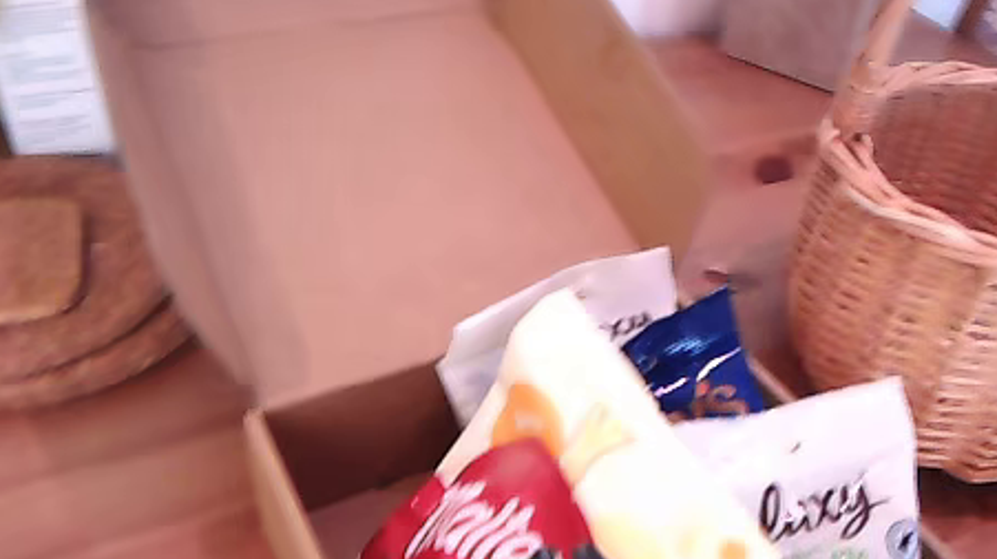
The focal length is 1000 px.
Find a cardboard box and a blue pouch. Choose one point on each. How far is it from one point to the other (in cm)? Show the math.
Cardboard box: at (390, 115), depth ≈ 46.3 cm
Blue pouch: at (688, 354), depth ≈ 39.2 cm
Difference across the image ≈ 16.9 cm
Depth difference = 46.3 − 39.2 = 7.1 cm
Straight-line distance = √(difference across the image² + depth difference²) = √(16.9² + 7.1²) = 18.3 cm
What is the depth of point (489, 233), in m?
0.436
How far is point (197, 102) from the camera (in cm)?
44.0
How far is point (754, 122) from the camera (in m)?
0.732
